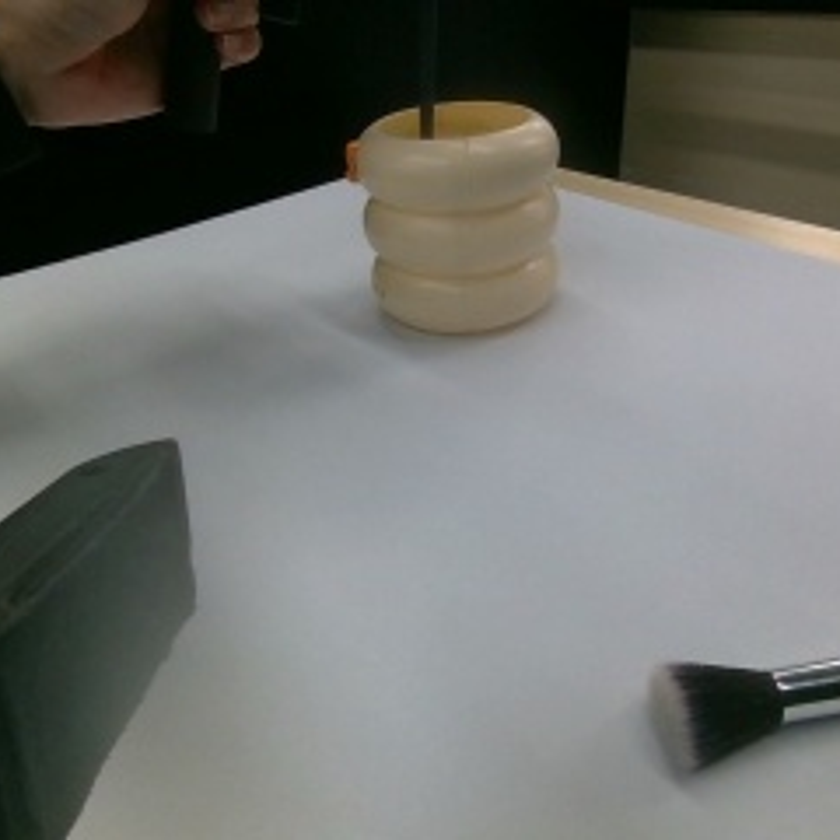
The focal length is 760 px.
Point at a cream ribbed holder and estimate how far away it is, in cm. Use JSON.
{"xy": [460, 208], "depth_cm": 35.4}
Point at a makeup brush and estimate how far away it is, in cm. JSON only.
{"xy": [722, 708], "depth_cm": 18.7}
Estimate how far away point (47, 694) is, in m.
0.061
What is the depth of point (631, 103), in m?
1.658
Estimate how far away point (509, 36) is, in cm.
117.8
